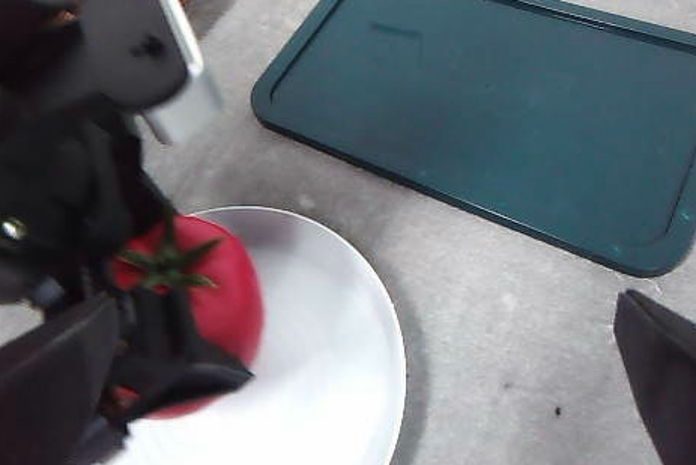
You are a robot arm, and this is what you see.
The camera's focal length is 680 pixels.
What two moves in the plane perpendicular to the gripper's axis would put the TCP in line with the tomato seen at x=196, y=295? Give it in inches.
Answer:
left by 2.6 in / down by 2.9 in
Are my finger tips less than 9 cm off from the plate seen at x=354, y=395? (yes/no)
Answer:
no
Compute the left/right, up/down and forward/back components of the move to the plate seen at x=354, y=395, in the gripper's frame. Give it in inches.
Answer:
left by 0.2 in / down by 5.9 in / forward by 5.9 in
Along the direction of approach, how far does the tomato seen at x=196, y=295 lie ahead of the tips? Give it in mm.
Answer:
approx. 118 mm
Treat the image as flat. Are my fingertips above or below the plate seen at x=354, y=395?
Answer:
above
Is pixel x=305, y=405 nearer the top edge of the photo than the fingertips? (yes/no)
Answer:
no
